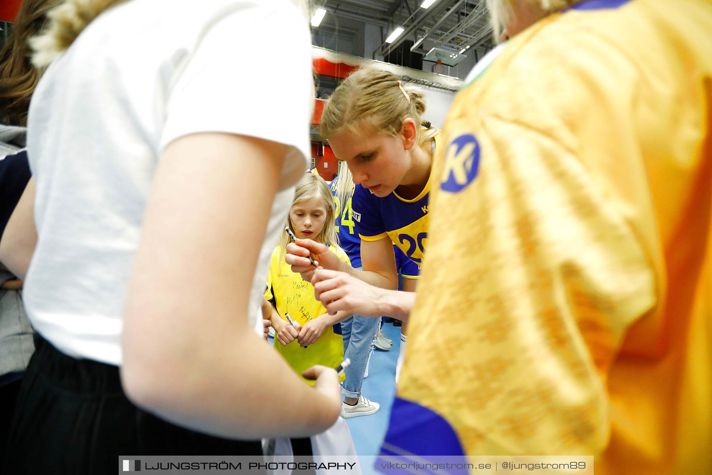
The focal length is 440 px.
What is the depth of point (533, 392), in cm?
37.7
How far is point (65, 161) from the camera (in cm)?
45.1
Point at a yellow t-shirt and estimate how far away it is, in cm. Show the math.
Pixel: (303, 312)
Endpoints: (277, 246), (339, 379)
Span in pixels = √((339 - 277)² + (379 - 246)²) = 147 px
Real span ≈ 48.2 cm
Distance from the camera = focal length × real span / span in pixels = 440 × 48.2 / 147 = 144.3 cm
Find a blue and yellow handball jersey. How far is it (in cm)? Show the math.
Pixel: (395, 219)
Endpoints: (352, 204), (427, 230)
Span in pixels = √((427 - 352)² + (230 - 204)²) = 79 px
Real span ≈ 23.0 cm
Distance from the camera = focal length × real span / span in pixels = 440 × 23.0 / 79 = 128.1 cm
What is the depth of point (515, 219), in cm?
38.8
